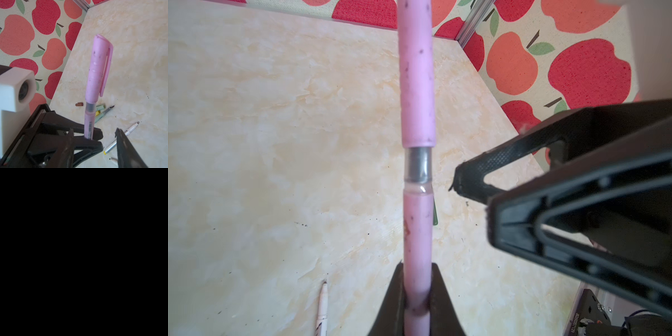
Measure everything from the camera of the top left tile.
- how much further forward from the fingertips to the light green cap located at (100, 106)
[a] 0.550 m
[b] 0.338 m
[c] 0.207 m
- c
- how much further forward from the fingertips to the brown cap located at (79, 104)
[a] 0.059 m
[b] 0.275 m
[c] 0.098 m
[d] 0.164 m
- b
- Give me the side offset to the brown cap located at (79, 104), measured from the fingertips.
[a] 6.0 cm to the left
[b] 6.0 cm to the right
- a
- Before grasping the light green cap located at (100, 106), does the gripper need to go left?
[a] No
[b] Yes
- a
